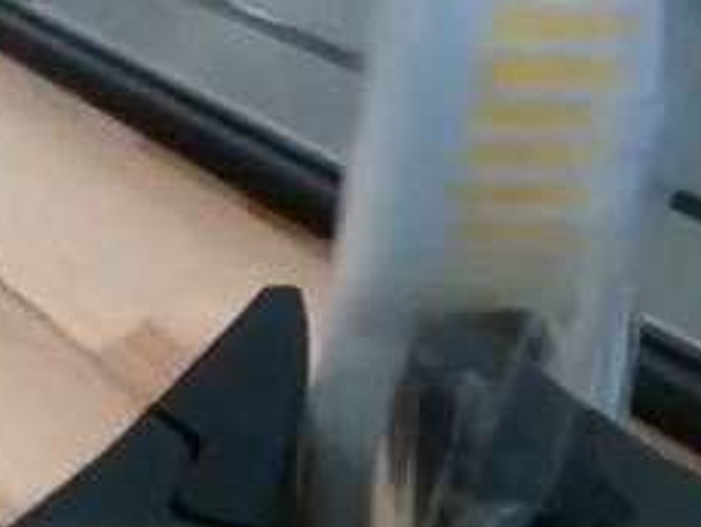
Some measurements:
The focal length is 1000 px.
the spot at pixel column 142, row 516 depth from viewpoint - 6 centimeters
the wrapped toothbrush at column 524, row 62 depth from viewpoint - 7 centimeters
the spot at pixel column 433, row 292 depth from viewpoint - 7 centimeters
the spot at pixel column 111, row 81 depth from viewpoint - 42 centimeters
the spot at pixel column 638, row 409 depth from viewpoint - 31 centimeters
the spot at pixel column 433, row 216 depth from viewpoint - 7 centimeters
